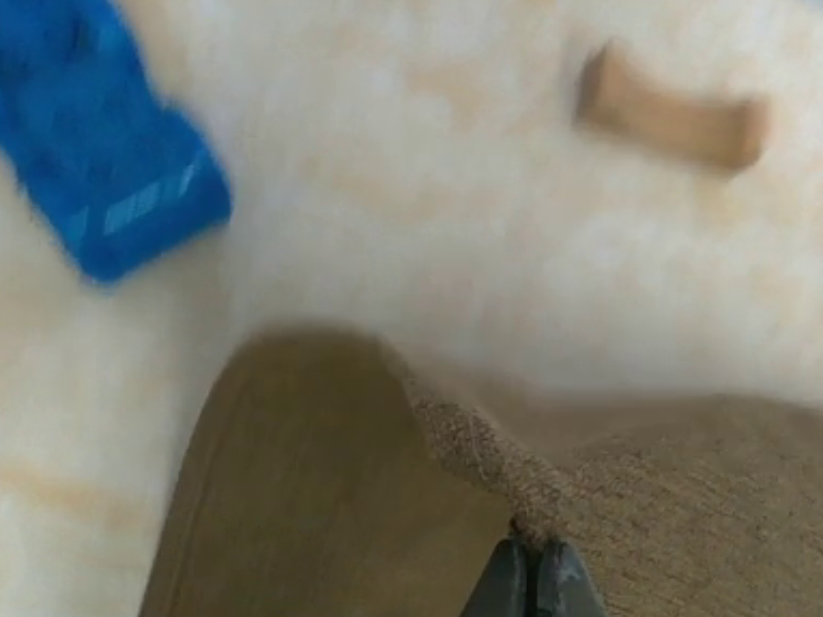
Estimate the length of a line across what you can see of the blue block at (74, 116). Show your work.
True size ≈ 5.0 cm
Edges: (7, 161), (145, 69)
Size in the image = √((145 − 7)² + (161 − 69)²) = 166 px
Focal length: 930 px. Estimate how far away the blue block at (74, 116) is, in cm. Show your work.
Depth = focal length × true size / size in the image = 930 × 5.0 / 166 = 28.0 cm
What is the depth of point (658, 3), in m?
0.396
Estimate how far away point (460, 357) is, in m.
0.351
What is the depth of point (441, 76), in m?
0.357
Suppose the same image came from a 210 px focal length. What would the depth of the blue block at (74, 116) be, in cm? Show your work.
Depth = focal length × true size / size in the image = 210 × 5.0 / 166 = 6.3 cm
